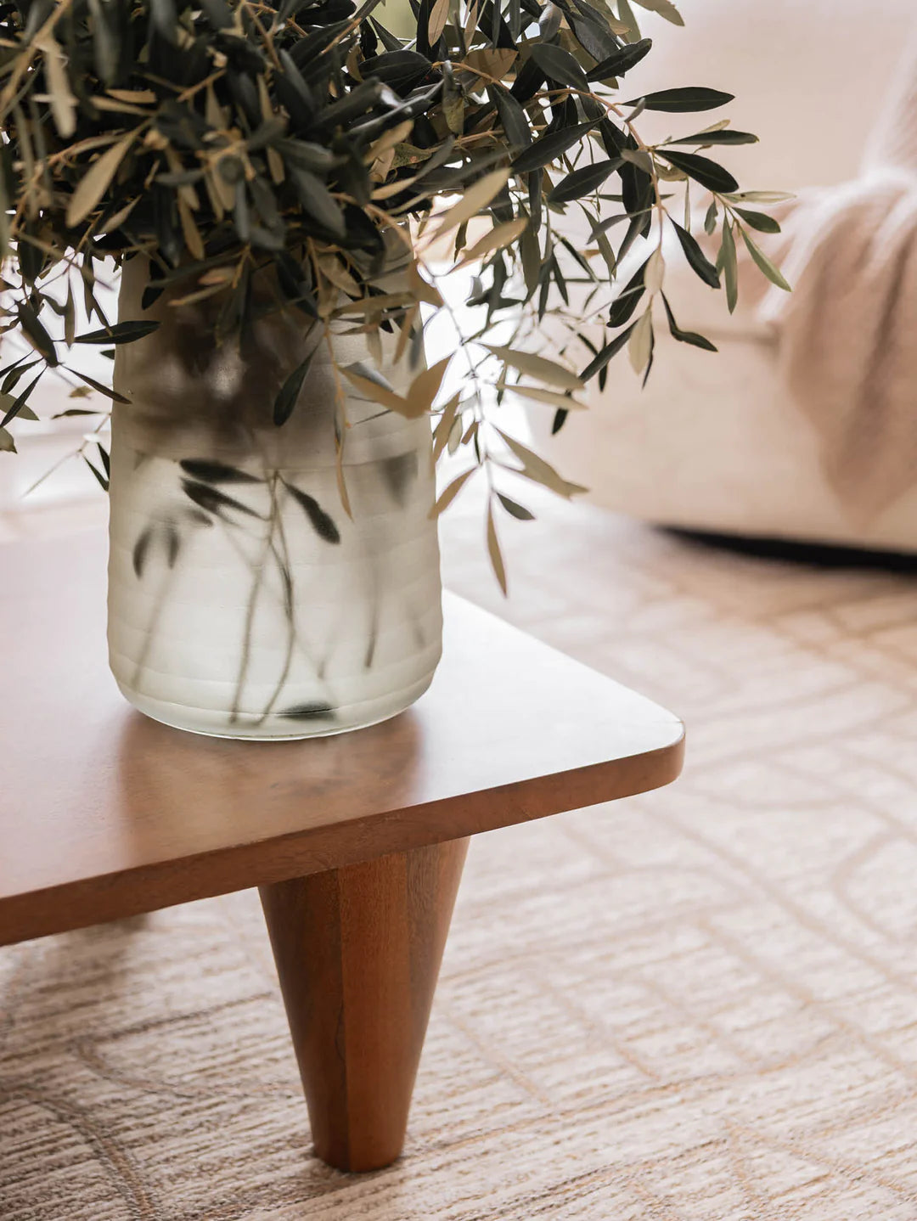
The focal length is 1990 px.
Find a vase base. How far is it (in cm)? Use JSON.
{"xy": [271, 723], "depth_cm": 108.2}
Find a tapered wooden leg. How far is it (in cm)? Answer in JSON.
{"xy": [362, 990], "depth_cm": 118.8}
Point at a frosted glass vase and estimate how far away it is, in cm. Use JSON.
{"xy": [267, 534], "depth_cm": 103.7}
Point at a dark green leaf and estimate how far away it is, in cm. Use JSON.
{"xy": [683, 99], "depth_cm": 100.3}
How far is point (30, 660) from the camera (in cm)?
121.4
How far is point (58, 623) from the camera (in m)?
1.274
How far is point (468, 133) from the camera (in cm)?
100.8
